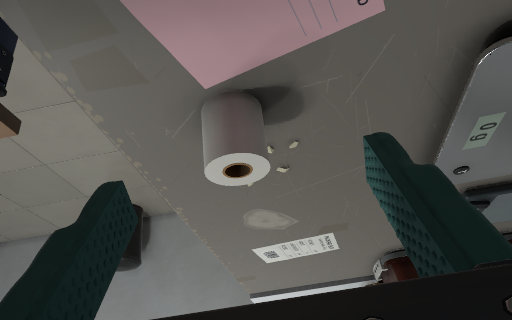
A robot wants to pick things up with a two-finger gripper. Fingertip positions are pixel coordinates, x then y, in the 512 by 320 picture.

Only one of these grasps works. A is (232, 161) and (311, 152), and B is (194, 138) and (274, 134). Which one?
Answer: B

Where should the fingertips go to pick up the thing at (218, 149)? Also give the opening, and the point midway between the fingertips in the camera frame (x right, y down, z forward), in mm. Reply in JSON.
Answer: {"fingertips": [[191, 144], [277, 136]], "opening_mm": 74, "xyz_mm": [-18, -17, 329]}

